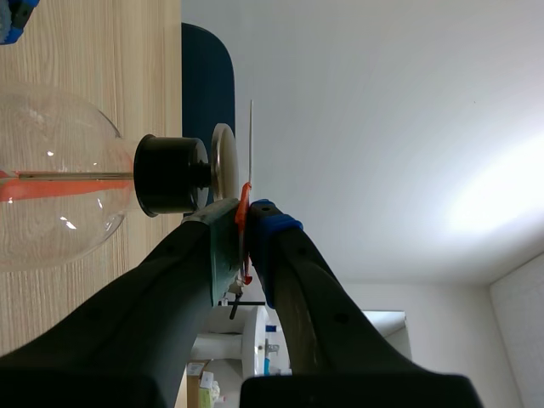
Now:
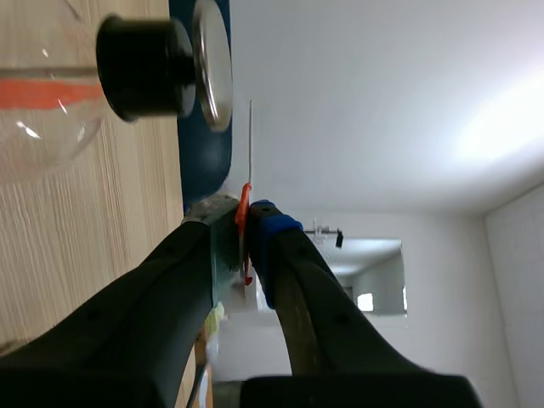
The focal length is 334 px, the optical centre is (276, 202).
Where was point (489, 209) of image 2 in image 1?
[491, 279]
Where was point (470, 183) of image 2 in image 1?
[469, 252]
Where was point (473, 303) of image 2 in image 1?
[487, 383]
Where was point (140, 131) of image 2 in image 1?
hidden
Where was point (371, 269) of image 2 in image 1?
hidden
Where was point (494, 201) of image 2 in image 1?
[495, 271]
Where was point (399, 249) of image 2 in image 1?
[403, 321]
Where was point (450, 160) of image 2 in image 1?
[446, 230]
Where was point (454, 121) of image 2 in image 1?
[446, 193]
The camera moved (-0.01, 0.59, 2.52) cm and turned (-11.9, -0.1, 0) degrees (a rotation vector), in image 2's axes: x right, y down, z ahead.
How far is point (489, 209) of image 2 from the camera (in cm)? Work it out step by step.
Same point in image 1: (491, 279)
Lens distortion: small
Without the rotation = (491, 279) rotated by (11.9, 0.1, 0) degrees = (486, 208)
Parallax in x = 486 − 489 = -3 px, too small to triangulate
Estimated depth ≈ 253.5 cm
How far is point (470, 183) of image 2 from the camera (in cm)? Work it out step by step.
Same point in image 1: (469, 252)
Lens distortion: small
Without the rotation = (469, 252) rotated by (11.9, 0.1, 0) degrees = (468, 182)
Parallax in x = 468 − 470 = -2 px, too small to triangulate
Estimated depth ≈ 212.9 cm
